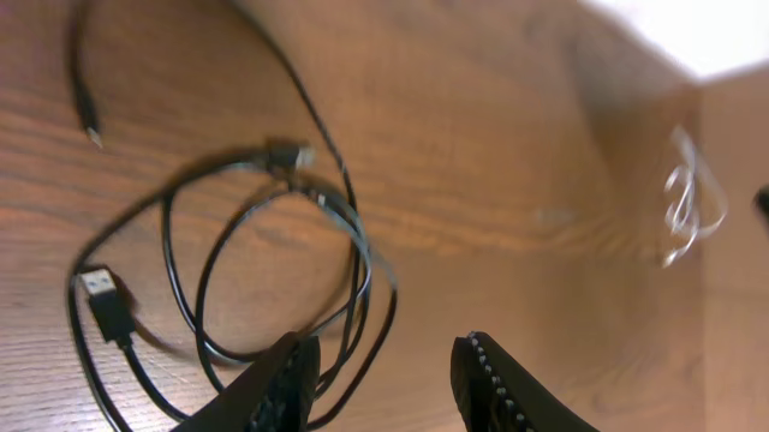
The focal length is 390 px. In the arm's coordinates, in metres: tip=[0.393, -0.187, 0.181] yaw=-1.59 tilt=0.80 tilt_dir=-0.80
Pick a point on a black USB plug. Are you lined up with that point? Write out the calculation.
Black USB plug: at (108, 305)
Where the gripper would land if lowered straight down: (210, 285)
Error right in the image ≈ -0.054 m
Error up in the image ≈ -0.009 m
Image right, in the arm's axes = (cos(yaw), sin(yaw)) = (cos(-1.59), sin(-1.59)) = (-0.019, -1.000)
Image up, in the arm's axes = (-sin(yaw), cos(yaw)) = (1.000, -0.019)
Move = error right × image right + error up × image up = -0.054 × (-0.019, -1.000) + (-0.009) × (1.000, -0.019) = (-0.008, 0.054) m
Target = tip + move = (0.393, -0.187) + (-0.008, 0.054) = (0.385, -0.133) m
Distance to move = √((-0.008)² + 0.054²) = 0.055 m
Lined up (within 0.02 m)? 0.055 ≥ 0.02, so no
